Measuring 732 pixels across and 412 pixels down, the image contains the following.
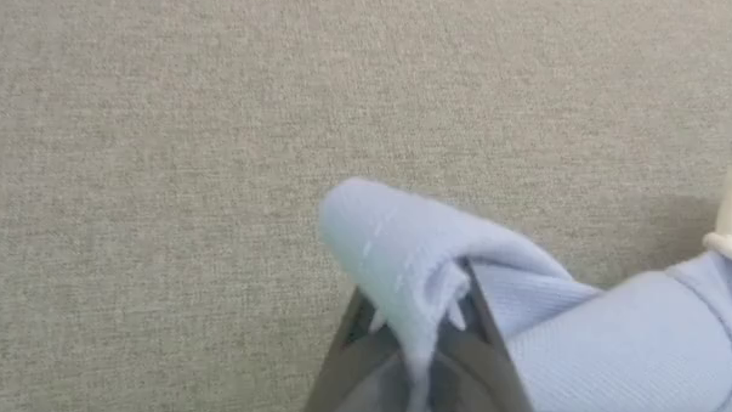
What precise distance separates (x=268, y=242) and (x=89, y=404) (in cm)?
6.8

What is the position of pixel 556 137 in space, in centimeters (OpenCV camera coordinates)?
(7.7, -2.8, 23.6)

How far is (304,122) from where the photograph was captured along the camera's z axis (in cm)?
21.9

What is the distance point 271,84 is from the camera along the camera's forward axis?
227mm

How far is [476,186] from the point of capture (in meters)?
0.217

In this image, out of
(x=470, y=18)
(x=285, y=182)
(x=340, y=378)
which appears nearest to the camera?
(x=340, y=378)

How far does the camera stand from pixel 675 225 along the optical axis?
22.4 centimetres

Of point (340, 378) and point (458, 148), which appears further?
point (458, 148)

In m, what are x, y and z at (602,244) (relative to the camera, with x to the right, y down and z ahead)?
(0.087, 0.014, 0.214)

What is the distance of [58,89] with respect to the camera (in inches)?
8.29

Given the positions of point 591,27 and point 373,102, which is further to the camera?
point 591,27

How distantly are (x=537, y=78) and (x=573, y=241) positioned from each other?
7.9 cm

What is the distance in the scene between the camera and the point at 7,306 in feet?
0.566

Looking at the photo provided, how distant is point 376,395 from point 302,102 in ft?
0.537

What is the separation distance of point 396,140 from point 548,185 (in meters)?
0.061

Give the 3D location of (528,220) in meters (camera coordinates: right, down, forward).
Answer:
(0.059, 0.005, 0.214)

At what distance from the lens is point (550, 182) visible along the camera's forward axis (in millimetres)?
224

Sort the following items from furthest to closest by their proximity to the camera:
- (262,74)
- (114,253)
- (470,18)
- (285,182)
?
1. (470,18)
2. (262,74)
3. (285,182)
4. (114,253)

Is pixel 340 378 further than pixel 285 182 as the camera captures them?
No

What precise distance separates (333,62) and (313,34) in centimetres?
1.7

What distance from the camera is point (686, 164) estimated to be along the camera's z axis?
9.49 inches

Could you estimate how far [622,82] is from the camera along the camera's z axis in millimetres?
261

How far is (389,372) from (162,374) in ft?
0.370
